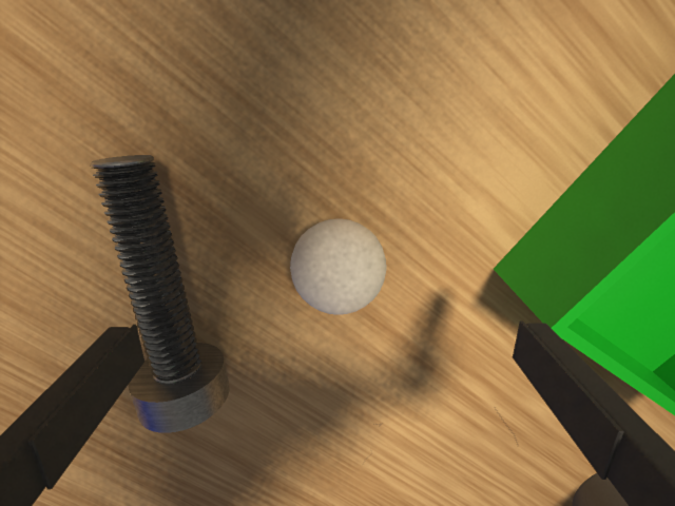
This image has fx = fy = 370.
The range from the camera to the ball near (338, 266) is 12.3 centimeters.
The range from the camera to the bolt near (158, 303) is 13.8 centimeters.
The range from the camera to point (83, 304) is 16.9 centimeters.
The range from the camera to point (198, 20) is 12.7 centimeters.
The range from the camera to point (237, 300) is 16.7 centimeters.
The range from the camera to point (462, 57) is 13.0 centimeters.
